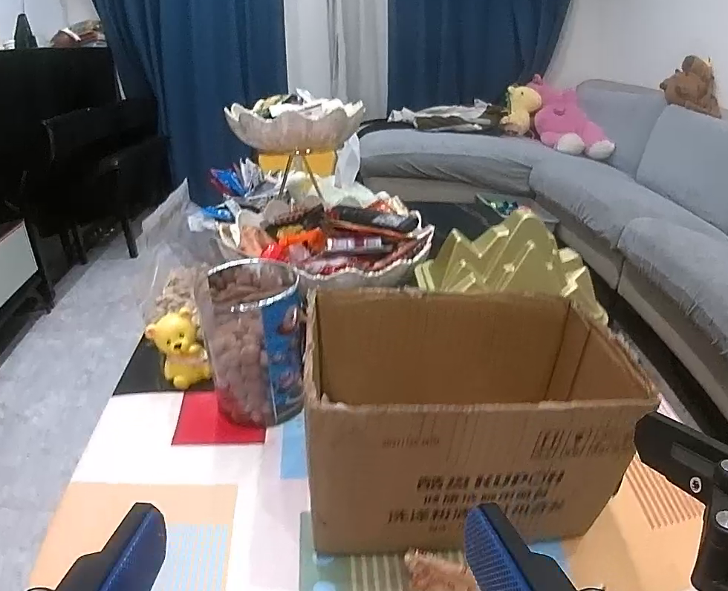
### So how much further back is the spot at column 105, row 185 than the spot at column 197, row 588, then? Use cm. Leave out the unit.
144

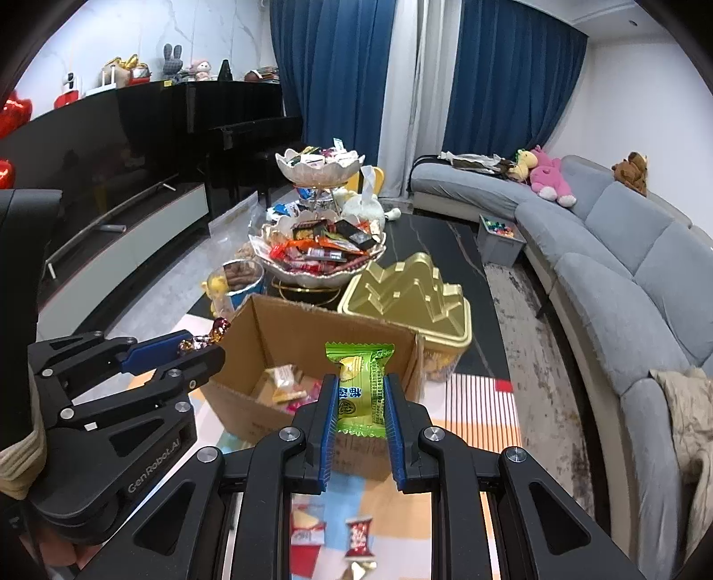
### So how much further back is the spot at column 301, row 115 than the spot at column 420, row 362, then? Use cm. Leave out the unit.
184

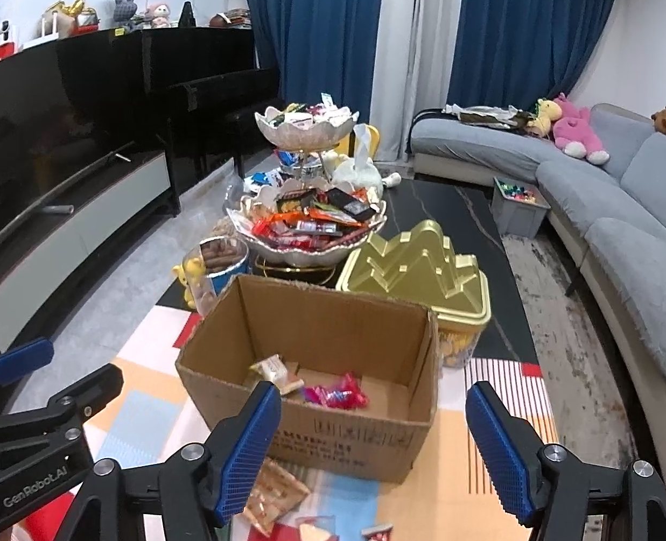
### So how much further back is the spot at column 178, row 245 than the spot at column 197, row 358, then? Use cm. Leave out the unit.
120

